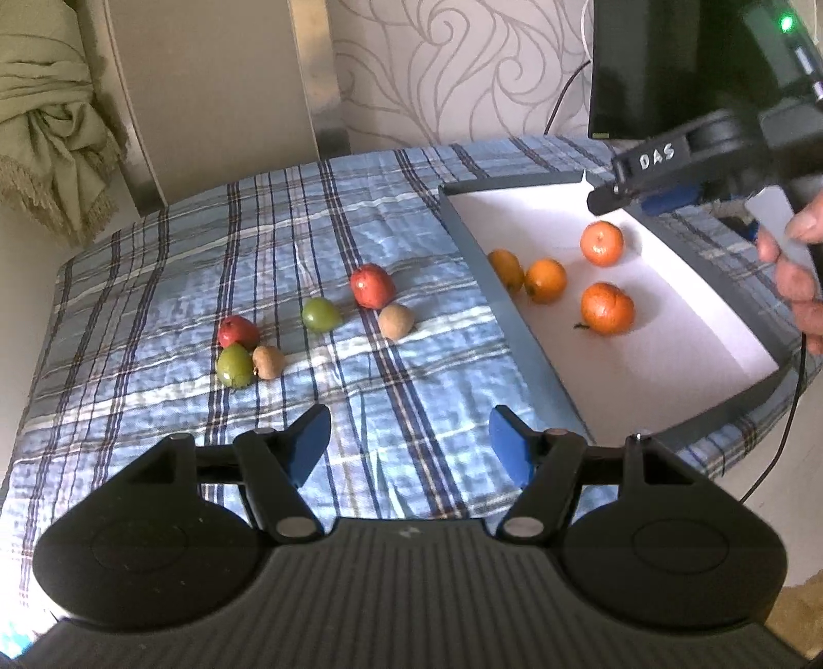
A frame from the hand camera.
Reading the image line by line, starting at the top like a page of text, which of the black TV or the small brown round fruit located at <395, 321> comes later?
1. the small brown round fruit
2. the black TV
1.
After a horizontal flip of the picture, which one should I tell a viewer is the rightmost, the black TV or the small brown round fruit located at <395, 321>?
1. the black TV
2. the small brown round fruit
2.
If this photo were printed on thin paper and held up to a light, would the black TV look to the right or left of the small brown round fruit located at <395, 321> when seen from the front?
1. left
2. right
2.
Drag the blue plaid cloth located at <124, 374> horizontally toward the nearest side edge of the frame. Which of its sides is at the front, left or right?
1. right
2. left
2.
